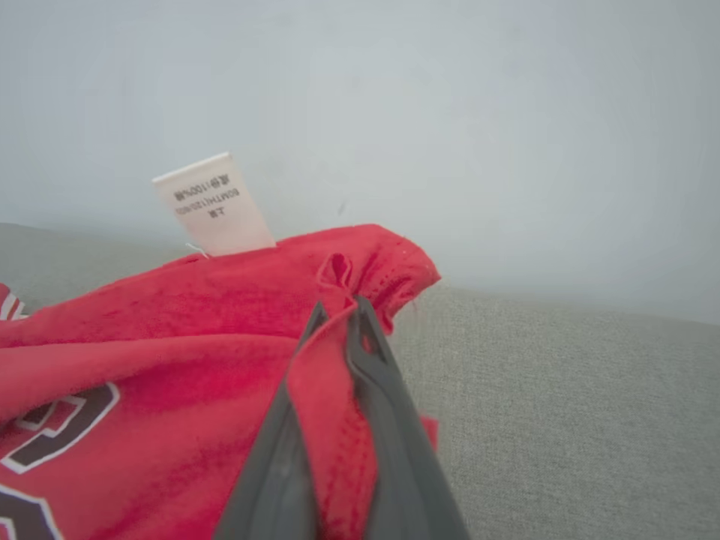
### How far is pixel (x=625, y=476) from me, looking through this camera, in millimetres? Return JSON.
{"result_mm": 177}

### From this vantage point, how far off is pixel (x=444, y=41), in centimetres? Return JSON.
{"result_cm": 34.4}

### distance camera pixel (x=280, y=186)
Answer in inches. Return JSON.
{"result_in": 17.8}

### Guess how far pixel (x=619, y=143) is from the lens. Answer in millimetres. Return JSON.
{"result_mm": 349}

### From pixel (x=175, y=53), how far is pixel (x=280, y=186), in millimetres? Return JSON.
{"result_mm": 172}

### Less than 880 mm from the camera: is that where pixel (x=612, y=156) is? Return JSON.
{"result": true}

